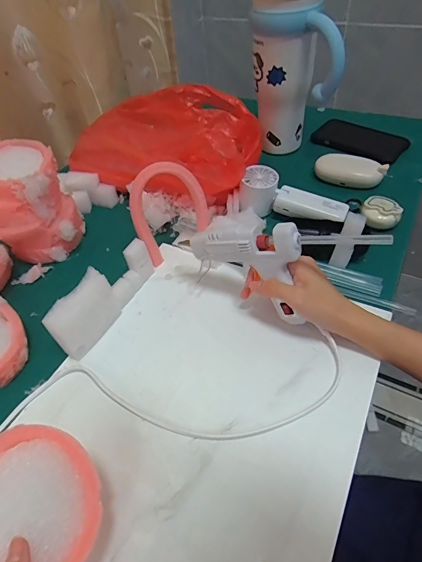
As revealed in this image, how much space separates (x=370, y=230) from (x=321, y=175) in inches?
5.46

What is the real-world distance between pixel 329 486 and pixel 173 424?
14.2cm

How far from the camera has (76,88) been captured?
715 mm

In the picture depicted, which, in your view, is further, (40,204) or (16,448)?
(40,204)

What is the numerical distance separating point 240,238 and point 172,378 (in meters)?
0.157

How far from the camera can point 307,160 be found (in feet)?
2.042

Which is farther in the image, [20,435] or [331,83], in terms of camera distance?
[331,83]

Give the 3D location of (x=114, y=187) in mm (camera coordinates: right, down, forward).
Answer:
(-153, -148, 585)

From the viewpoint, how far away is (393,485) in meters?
0.439

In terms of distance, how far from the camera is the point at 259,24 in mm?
511

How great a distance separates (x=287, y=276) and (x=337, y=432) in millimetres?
148

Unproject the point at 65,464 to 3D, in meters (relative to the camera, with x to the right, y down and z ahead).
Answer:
(-0.108, 0.136, 0.274)

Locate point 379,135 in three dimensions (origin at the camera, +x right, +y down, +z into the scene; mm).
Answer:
(292, -253, 641)

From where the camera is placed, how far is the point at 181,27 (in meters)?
1.120

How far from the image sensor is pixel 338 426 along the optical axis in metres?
0.329

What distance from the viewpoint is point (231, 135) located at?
0.531m

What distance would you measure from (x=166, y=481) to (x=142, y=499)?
2.3 cm

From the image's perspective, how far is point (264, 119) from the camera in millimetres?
618

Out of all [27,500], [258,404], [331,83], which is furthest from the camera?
[331,83]

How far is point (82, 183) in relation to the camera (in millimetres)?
578

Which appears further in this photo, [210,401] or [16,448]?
[210,401]

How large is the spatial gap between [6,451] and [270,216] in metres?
0.421

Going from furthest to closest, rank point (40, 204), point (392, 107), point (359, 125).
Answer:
point (392, 107) > point (359, 125) > point (40, 204)
